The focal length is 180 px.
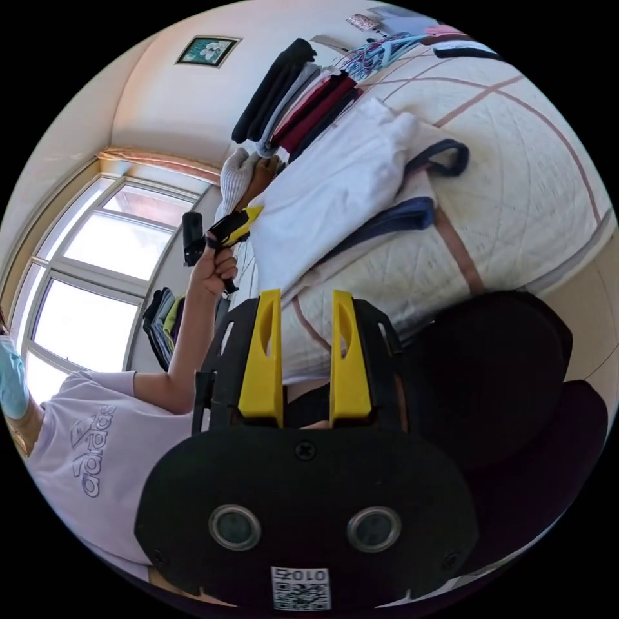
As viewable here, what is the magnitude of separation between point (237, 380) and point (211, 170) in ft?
6.47

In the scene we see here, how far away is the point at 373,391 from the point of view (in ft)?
0.21

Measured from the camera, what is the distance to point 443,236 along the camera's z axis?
96 mm

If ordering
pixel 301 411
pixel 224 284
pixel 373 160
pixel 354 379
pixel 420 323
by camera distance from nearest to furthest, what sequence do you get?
pixel 354 379 < pixel 373 160 < pixel 420 323 < pixel 301 411 < pixel 224 284

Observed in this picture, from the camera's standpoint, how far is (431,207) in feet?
0.28

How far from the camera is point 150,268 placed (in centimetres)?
103.5

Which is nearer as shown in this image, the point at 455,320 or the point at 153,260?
the point at 455,320

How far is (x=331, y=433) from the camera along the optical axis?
0.05 metres

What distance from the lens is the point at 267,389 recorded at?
66 millimetres

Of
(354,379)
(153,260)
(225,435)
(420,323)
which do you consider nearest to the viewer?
(225,435)

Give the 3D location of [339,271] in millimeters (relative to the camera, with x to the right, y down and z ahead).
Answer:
(26, -42, 158)

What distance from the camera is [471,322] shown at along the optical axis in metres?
0.10

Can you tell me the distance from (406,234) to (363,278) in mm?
50

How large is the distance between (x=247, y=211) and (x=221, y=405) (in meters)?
0.30

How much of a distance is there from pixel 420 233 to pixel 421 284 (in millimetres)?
37

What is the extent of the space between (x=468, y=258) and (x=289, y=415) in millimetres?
266

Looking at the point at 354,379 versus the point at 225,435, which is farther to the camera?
the point at 354,379

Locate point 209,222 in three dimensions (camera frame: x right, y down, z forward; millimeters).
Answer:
(-798, -754, 1203)

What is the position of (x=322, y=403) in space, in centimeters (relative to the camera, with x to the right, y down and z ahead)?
(1.4, 9.5, 19.0)

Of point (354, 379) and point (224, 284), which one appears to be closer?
point (354, 379)

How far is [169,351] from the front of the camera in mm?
561

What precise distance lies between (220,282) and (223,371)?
0.27 meters

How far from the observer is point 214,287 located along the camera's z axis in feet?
0.94
